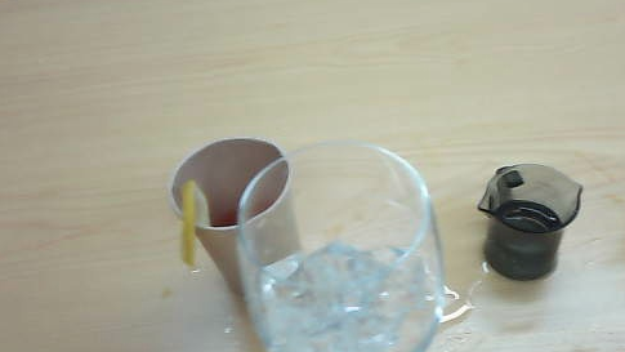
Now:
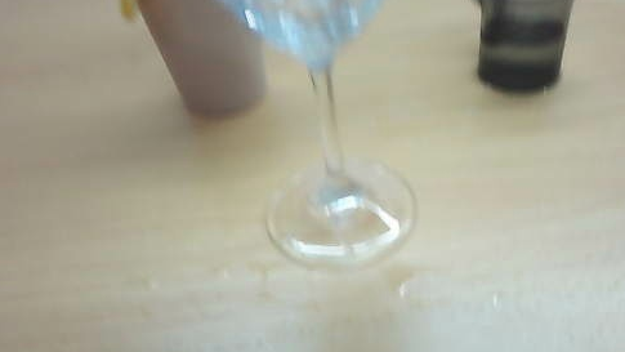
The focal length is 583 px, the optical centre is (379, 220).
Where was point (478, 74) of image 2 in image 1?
[483, 254]
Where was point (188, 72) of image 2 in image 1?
[230, 275]
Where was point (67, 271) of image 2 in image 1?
out of view
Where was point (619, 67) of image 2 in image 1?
[609, 250]
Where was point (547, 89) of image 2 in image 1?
[545, 276]
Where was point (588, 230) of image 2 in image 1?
out of view
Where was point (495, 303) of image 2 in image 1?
out of view
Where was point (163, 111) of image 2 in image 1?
[204, 290]
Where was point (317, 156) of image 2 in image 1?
out of view
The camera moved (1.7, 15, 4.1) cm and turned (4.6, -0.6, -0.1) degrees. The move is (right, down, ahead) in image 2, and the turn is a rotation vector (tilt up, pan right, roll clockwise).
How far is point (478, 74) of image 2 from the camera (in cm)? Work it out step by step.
In image 1: (483, 254)
Lens distortion: small
Corrected for the turn = (483, 254) rotated by (-4.6, 0.6, 0.1) degrees = (490, 302)
Disparity in y = 302 - 74 = 228 px
Pixels from centre = 302 - 220 = 82 px
Depth = (focal length × move down - pixels from centre × move ahead) / disparity = (583 × 15 - 82 × 4.1) / 228 = (8745 - 336.2) / 228 = 8408.8 / 228 = 36.9 cm
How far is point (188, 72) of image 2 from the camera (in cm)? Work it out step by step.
In image 1: (230, 275)
Lens distortion: small
Corrected for the turn = (230, 275) rotated by (-4.6, 0.6, 0.1) degrees = (235, 322)
Disparity in y = 322 - 72 = 250 px
Pixels from centre = 322 - 220 = 102 px
Depth = (focal length × move down - pixels from centre × move ahead) / disparity = (583 × 15 - 102 × 4.1) / 250 = (8745 - 418.2) / 250 = 8326.8 / 250 = 33.3 cm
